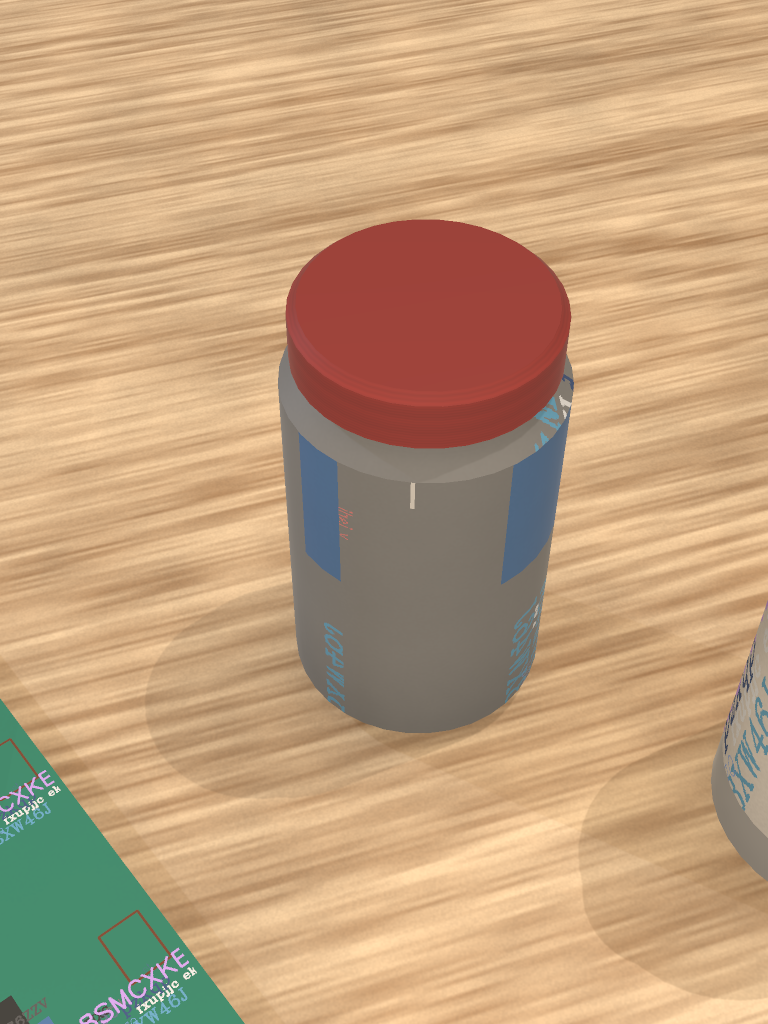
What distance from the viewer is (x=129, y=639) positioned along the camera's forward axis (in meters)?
0.357

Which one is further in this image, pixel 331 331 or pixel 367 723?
pixel 367 723

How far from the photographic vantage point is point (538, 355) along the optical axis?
26.1 centimetres

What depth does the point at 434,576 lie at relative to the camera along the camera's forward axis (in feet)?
0.942

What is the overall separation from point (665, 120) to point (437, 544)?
0.299 meters

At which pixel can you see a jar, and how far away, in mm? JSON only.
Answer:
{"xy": [422, 467], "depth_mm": 266}

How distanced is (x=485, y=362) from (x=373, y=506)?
0.122 feet

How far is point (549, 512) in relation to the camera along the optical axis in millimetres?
297

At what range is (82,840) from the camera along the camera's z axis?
0.300m

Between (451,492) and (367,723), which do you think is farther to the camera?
(367,723)

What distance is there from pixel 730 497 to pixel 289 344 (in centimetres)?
17.0

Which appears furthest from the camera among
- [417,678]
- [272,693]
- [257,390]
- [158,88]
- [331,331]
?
[158,88]

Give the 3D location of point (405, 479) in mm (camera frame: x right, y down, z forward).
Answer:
(4, -6, 266)

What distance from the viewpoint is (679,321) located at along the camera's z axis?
44.2cm

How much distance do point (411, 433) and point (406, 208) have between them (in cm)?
23.9

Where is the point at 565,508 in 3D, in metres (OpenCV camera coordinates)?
(0.051, -0.001, 0.388)

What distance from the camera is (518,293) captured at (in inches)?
10.74

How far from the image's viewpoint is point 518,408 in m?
0.262
